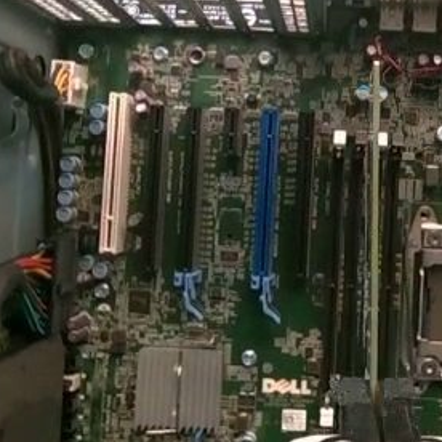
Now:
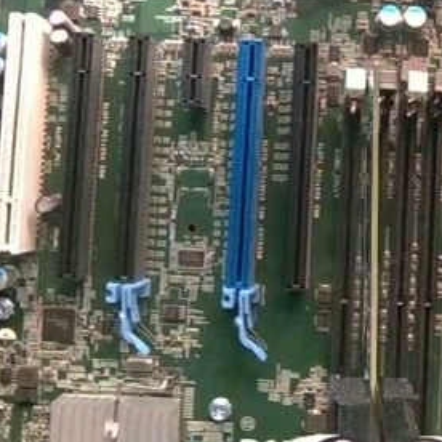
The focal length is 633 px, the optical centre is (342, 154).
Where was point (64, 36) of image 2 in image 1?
[144, 107]
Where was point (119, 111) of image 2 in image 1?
[180, 157]
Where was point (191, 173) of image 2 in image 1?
[229, 199]
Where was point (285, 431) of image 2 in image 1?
[293, 373]
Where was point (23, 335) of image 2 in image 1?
[115, 308]
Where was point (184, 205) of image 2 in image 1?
[224, 220]
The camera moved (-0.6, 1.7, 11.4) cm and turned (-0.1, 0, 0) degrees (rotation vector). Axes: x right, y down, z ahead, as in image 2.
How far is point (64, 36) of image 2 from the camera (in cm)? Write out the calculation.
Match in image 1: (144, 107)
Lens distortion: small
Without the rotation = (144, 107) rotated by (0.1, 0, 0) degrees = (144, 106)
Disparity in x = 144 - 64 = 80 px
Pixels from centre = 144 - 342 = -198 px
Depth = (focal length × move right - pixels from centre × move ahead) / disparity = (633 × (-0.6) - (-198) × 11.4) / 80 = (-379.8 - (-2257.2)) / 80 = 1877.4 / 80 = 23.5 cm
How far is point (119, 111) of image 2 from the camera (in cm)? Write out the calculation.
Match in image 1: (180, 157)
Lens distortion: small
Without the rotation = (180, 157) rotated by (0.1, 0, 0) degrees = (180, 156)
Disparity in x = 180 - 119 = 61 px
Pixels from centre = 180 - 342 = -162 px
Depth = (focal length × move right - pixels from centre × move ahead) / disparity = (633 × (-0.6) - (-162) × 11.4) / 61 = (-379.8 - (-1846.8)) / 61 = 1467 / 61 = 24.0 cm
